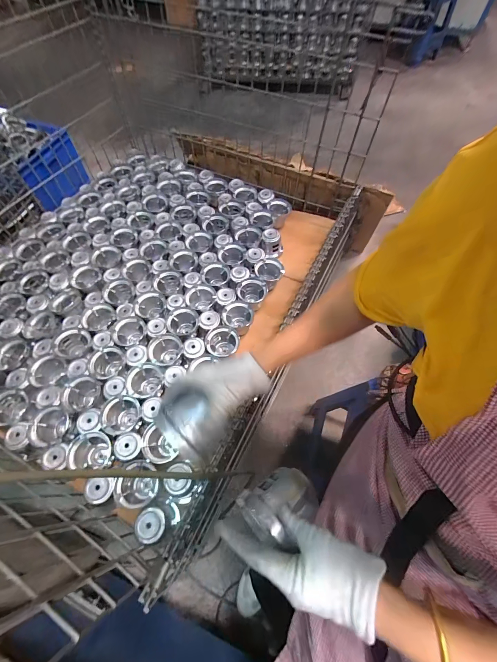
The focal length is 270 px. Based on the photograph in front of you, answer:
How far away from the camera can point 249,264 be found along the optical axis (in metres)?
0.896

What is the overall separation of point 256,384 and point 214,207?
86.4cm

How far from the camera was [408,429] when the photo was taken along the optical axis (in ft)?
1.165

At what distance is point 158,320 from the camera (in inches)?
30.39

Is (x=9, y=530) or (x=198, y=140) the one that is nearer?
(x=9, y=530)

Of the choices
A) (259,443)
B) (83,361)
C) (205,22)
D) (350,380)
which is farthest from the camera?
(205,22)

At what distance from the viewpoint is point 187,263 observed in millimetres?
884

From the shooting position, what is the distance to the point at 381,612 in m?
0.222

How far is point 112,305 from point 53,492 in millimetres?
469

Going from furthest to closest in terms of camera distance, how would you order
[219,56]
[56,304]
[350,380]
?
[219,56]
[350,380]
[56,304]

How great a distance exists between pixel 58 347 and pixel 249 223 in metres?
0.692

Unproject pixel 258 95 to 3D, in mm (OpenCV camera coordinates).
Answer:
(66, -1622, 1921)

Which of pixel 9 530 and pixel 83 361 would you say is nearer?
pixel 9 530

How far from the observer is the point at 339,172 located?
0.923m

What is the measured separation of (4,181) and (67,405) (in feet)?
3.422

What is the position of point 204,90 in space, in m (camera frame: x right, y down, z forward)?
(-0.322, -1.732, 1.998)

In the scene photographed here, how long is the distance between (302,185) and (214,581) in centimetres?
129.0

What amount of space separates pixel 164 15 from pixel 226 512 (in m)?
2.212

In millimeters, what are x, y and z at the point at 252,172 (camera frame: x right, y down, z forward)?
(15, -586, 1027)

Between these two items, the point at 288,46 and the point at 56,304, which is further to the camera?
the point at 288,46

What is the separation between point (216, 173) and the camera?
1.069 m

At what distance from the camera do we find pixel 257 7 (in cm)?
156.3

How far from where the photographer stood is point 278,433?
998mm
